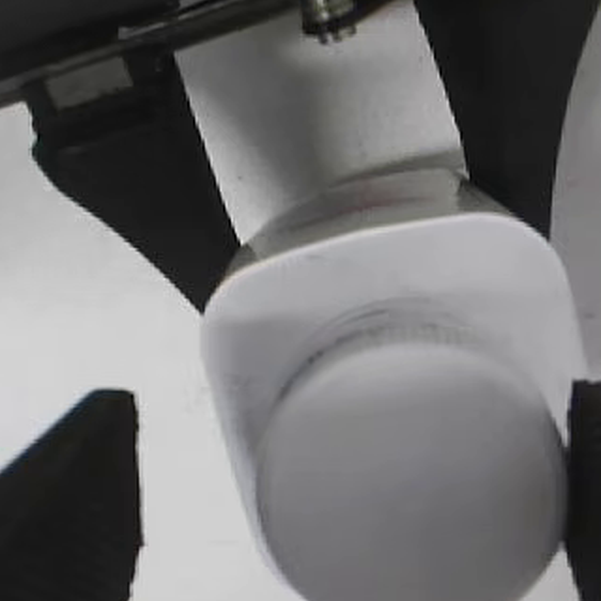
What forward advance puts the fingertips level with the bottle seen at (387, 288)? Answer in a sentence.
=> The approach-axis offset between the TCP and the bottle seen at (387, 288) is 0.8 in.
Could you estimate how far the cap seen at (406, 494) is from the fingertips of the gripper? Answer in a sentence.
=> From the end effector fingertips to the cap seen at (406, 494) it is 0.6 in.
